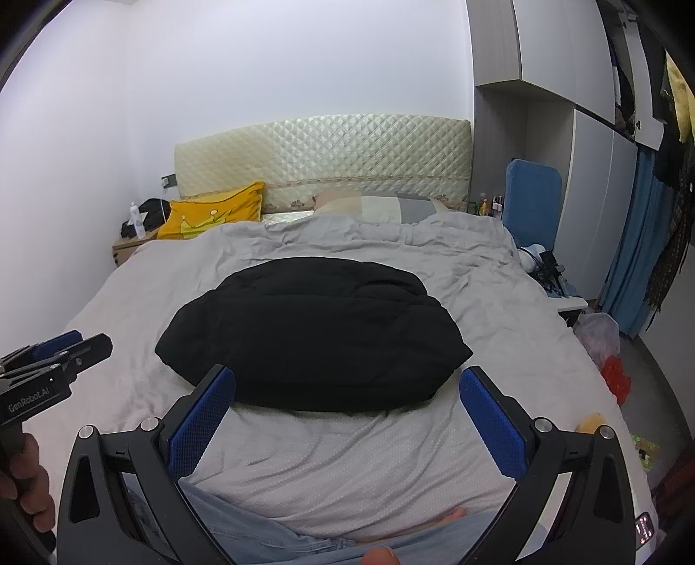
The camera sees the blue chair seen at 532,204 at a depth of 97.8 centimetres.
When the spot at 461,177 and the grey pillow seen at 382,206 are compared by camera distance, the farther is the spot at 461,177.
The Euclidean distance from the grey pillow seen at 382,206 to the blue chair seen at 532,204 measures 73.5 centimetres.
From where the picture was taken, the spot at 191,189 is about 137.6 centimetres away.
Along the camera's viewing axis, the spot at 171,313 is 68.5 centimetres out.
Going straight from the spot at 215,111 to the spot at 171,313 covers 128.1 centimetres.
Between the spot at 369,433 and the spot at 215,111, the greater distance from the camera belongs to the spot at 215,111.
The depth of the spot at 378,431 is 40.0 centimetres.
